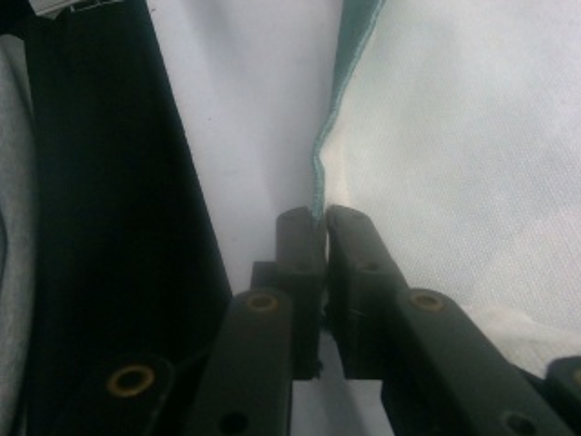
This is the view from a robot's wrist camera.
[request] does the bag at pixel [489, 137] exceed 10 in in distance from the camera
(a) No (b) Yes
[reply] (a)
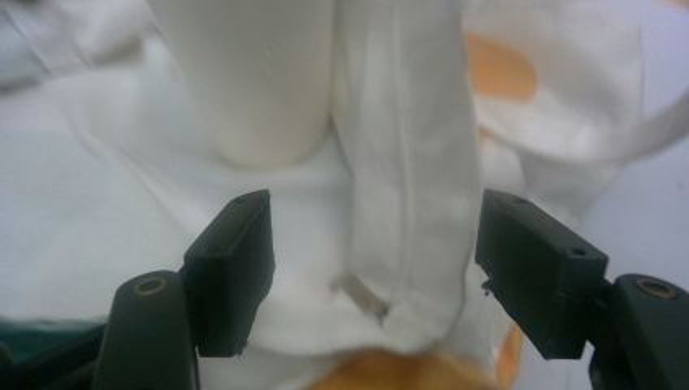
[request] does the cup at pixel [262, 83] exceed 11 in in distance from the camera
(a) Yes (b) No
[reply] (b)
